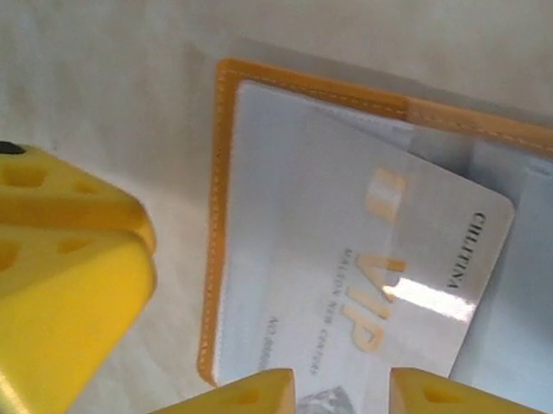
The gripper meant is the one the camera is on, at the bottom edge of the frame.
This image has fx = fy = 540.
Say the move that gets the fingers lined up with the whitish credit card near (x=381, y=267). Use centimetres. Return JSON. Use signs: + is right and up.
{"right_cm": 0.9, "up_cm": 0.2}
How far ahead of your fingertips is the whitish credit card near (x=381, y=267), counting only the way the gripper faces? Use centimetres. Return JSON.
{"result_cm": 3.5}
